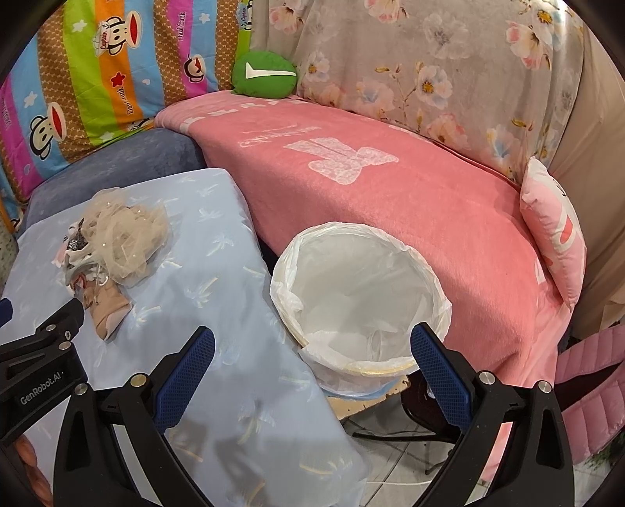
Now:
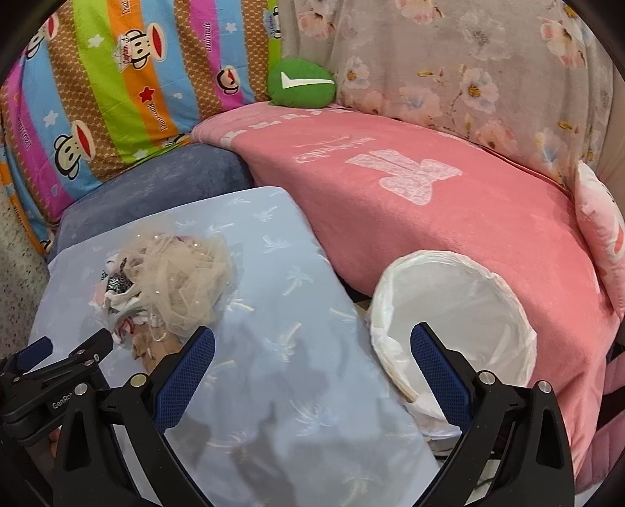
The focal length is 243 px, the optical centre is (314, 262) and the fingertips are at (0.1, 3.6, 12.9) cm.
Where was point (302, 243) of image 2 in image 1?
[231, 214]
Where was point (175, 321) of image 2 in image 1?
[116, 271]
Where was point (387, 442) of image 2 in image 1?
[282, 385]
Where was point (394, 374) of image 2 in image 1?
[288, 322]
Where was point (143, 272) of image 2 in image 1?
[96, 232]
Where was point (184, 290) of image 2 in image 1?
[126, 246]
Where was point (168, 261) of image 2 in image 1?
[116, 222]
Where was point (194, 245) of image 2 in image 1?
[138, 212]
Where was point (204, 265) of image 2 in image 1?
[144, 227]
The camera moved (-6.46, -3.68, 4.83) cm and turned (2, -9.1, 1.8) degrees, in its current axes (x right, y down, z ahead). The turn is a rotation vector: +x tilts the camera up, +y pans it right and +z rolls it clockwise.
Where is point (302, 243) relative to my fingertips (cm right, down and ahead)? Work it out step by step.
In image 1: (231, 214)
Lens distortion: too large to triangulate
Depth ≈ 38.2 cm
Right of the camera = (x - centre x) · depth / focal length = (302 - 314) · 38.2 / 243 = -1.9 cm
Down from the camera = (y - centre y) · depth / focal length = (243 - 262) · 38.2 / 243 = -3.0 cm
From the fingertips = (right, down, depth) - fingertips = (-1.9, -3.0, 38.2) - (0.1, 3.6, 12.9) = (-2.0, -6.6, 25.3) cm
Between the fingers? no
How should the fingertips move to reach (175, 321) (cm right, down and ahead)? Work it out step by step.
In image 1: (116, 271)
Lens distortion: too large to triangulate
Depth ≈ 22.2 cm
Right of the camera ≈ -14.7 cm
Down from the camera ≈ 6.3 cm
From the fingertips = (right, down, depth) - fingertips = (-14.7, 6.3, 22.2) - (0.1, 3.6, 12.9) = (-14.8, 2.7, 9.3) cm
Between the fingers? no
